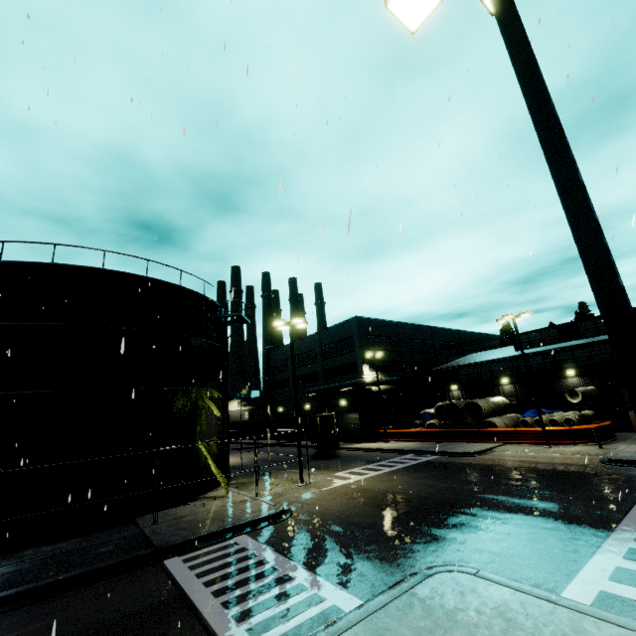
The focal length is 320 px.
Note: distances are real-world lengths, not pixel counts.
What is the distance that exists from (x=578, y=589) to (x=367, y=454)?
899 inches

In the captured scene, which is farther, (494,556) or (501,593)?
(494,556)

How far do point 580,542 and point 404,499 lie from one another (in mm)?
6793

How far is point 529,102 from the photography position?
3234 millimetres

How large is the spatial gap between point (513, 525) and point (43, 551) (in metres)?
17.1

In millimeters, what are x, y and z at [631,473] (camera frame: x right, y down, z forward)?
(14912, 7397, 15125)

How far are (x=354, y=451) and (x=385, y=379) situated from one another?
1008 cm

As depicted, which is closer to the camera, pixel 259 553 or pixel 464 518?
pixel 259 553

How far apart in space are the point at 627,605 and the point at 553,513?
18.3ft

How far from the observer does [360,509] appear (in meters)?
13.7

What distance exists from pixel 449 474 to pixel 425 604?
13.5 metres

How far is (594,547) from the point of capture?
28.4ft

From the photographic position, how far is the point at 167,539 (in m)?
11.6

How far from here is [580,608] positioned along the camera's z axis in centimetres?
589

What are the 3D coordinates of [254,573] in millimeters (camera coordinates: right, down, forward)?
(-1783, 7230, 8984)

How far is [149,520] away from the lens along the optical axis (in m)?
14.2

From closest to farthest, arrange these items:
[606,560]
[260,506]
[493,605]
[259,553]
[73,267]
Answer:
[493,605] < [606,560] < [259,553] < [260,506] < [73,267]

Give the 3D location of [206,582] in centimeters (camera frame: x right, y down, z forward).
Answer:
(-308, 729, 875)

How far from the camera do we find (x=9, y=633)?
7.32 m

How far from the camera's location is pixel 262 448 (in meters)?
42.7

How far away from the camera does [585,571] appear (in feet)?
24.8

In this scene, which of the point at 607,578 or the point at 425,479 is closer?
the point at 607,578

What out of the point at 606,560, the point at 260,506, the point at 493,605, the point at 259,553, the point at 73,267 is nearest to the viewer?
the point at 493,605
